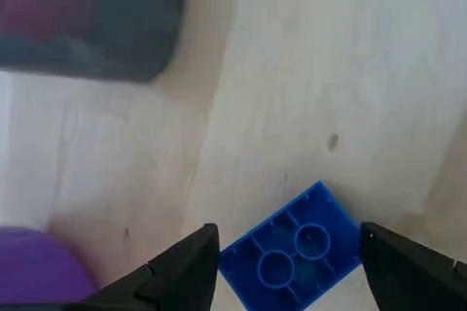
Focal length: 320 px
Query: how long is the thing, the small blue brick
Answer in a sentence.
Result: Judging from the image, the small blue brick is about 45 mm long.
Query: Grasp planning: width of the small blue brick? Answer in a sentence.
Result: The real width of the small blue brick is roughly 30 mm.
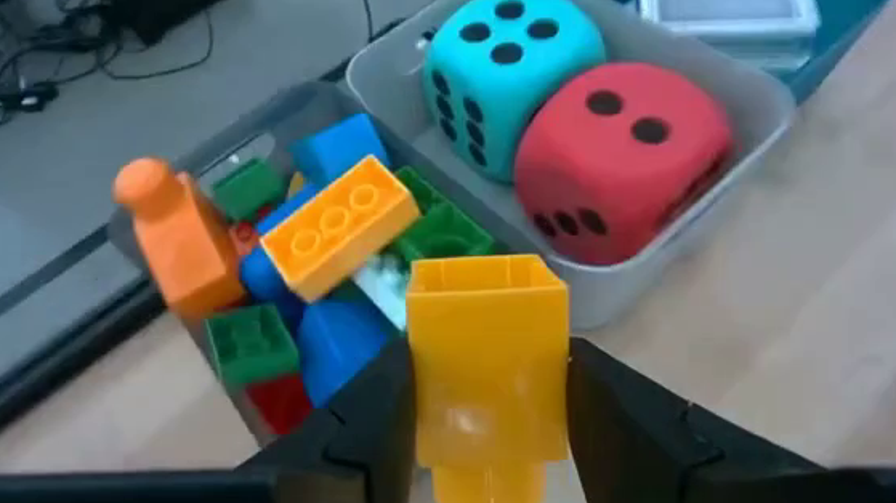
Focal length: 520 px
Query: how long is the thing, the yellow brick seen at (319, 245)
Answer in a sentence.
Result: Judging from the image, the yellow brick seen at (319, 245) is about 64 mm long.
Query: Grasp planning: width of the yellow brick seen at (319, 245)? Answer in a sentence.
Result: The real width of the yellow brick seen at (319, 245) is roughly 37 mm.
